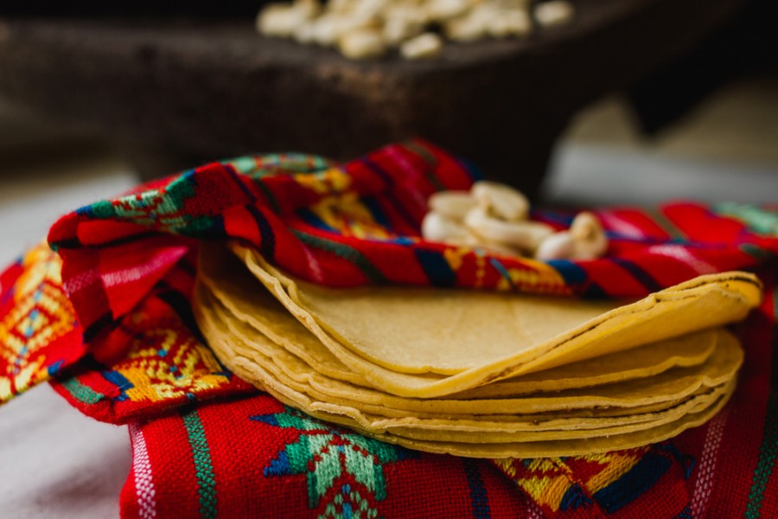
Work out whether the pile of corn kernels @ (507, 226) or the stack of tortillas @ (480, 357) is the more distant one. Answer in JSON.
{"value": "pile of corn kernels"}
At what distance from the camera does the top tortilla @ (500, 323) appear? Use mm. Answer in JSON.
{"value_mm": 263}
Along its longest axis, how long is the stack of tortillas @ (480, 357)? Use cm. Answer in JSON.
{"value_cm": 12.7}
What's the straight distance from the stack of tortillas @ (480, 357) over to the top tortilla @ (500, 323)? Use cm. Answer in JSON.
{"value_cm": 2.3}
